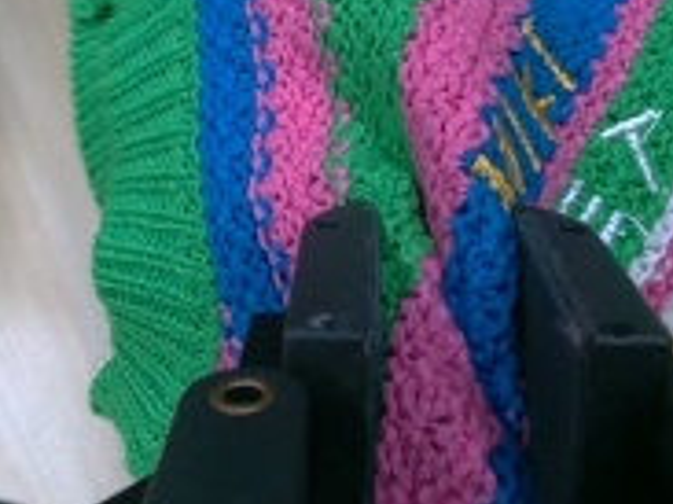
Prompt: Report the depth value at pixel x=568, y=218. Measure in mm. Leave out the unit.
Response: 95

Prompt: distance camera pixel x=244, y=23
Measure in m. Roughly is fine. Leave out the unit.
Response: 0.14

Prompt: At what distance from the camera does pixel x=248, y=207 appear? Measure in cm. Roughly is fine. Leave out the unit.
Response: 12

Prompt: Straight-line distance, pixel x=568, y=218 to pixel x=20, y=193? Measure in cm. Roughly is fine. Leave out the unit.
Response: 19

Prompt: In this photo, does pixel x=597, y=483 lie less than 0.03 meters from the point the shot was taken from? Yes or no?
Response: No.

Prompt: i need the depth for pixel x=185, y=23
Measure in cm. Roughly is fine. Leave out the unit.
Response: 15

